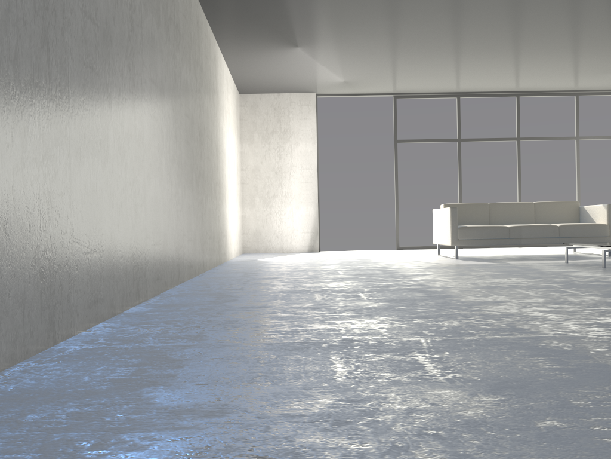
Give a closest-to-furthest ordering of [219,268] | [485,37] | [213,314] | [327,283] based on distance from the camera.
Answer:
1. [213,314]
2. [327,283]
3. [219,268]
4. [485,37]

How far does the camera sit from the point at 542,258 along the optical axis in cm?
585

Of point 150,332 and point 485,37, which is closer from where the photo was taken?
point 150,332

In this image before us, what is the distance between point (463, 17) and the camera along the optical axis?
17.7ft

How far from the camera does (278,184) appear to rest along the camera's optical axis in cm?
830

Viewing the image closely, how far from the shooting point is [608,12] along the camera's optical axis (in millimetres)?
5346

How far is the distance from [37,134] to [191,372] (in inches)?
38.2

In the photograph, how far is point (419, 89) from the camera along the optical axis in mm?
8224

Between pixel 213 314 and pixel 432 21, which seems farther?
pixel 432 21

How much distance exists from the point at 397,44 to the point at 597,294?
414 centimetres

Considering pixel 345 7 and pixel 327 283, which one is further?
pixel 345 7

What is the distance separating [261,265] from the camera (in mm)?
5615

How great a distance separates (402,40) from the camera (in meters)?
6.03

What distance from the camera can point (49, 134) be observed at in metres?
1.87

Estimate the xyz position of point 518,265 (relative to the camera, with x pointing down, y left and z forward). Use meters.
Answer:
(0.34, -2.02, 5.01)

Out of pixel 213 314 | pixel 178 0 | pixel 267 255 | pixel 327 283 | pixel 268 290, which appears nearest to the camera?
pixel 213 314

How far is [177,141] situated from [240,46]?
106 inches

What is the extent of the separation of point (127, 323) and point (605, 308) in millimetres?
2148

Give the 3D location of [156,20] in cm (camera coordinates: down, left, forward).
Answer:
(-133, 94, 336)

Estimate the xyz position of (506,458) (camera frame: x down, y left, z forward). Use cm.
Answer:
(39, -34, 90)

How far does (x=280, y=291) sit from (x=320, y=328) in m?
1.22

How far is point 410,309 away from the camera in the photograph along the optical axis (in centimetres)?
250

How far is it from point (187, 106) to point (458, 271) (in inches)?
104
